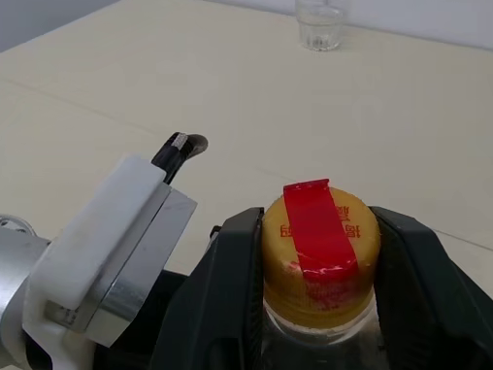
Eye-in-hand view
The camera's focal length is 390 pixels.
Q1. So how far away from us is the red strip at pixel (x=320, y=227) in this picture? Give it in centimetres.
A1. around 8.3 cm

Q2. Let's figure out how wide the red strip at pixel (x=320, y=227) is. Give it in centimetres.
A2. around 1.1 cm

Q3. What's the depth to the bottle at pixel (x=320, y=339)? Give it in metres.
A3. around 0.091 m

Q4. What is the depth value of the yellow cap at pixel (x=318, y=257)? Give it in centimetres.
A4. around 7.7 cm

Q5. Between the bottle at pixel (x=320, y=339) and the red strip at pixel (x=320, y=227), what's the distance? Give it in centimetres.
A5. around 2.8 cm

